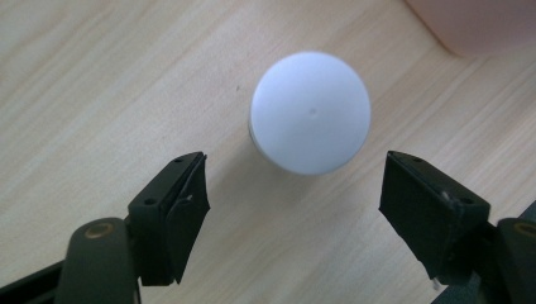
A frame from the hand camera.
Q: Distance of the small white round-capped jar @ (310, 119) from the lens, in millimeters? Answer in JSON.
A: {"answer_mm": 87}
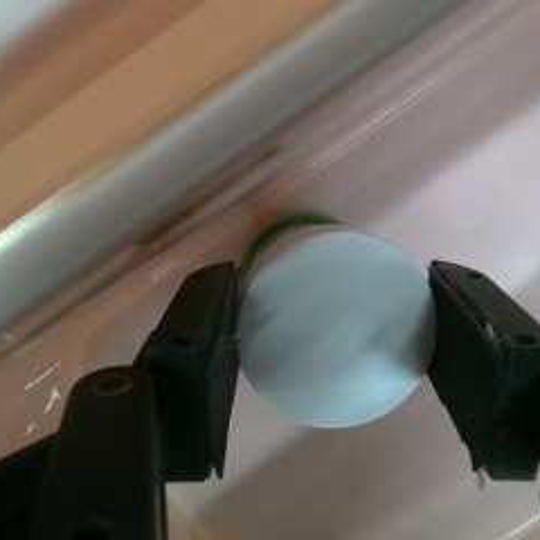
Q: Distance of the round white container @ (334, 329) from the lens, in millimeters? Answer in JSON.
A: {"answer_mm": 93}
